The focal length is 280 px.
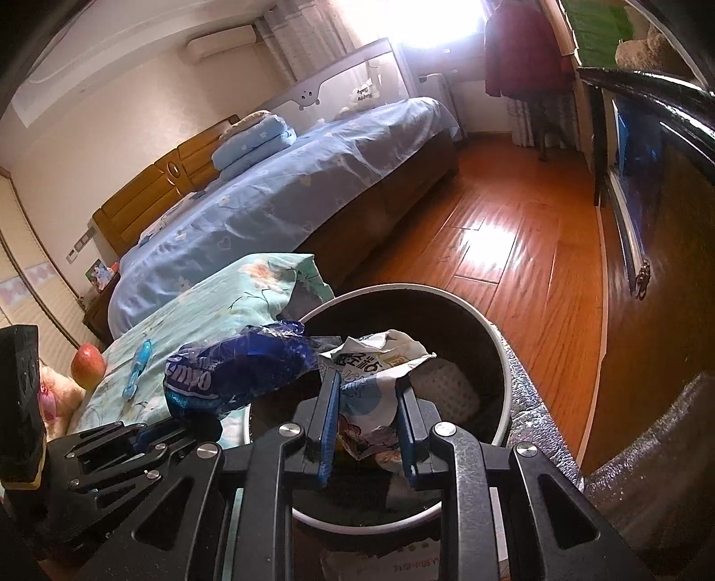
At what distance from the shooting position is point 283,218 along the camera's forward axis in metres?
0.70

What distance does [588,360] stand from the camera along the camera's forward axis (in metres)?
0.50

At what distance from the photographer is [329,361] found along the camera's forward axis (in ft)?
0.41

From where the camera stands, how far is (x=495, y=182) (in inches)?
48.64

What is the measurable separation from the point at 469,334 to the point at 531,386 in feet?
0.84

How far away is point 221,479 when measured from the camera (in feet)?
0.20

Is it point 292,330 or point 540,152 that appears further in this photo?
point 540,152

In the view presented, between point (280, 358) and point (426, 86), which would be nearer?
point (280, 358)

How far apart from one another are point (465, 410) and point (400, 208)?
1.03 metres

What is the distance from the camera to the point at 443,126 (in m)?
1.19

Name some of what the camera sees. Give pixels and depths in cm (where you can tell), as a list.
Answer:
- white foam net (447,389)
- apple (88,360)
- bin (469,339): 20.7 cm
- crumpled white packet (375,365): 11.6 cm

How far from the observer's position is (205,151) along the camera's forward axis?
6.569 feet

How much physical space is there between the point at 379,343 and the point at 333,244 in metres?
0.78

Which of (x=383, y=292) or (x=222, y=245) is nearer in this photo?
(x=383, y=292)

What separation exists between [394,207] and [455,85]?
1549mm

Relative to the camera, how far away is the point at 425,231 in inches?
44.06

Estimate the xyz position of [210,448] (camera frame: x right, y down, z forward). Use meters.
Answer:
(-0.046, 0.043, 0.065)

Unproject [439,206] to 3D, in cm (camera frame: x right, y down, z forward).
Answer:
(37.2, -48.4, 123.2)
